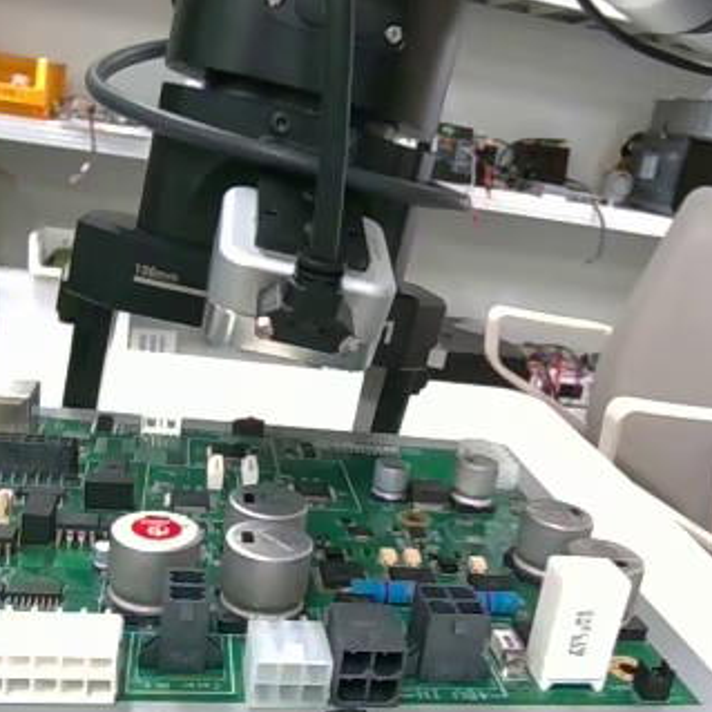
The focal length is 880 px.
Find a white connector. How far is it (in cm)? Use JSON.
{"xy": [277, 661], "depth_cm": 15.0}
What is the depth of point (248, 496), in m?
0.197
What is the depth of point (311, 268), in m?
0.171
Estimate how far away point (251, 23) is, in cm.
22.5
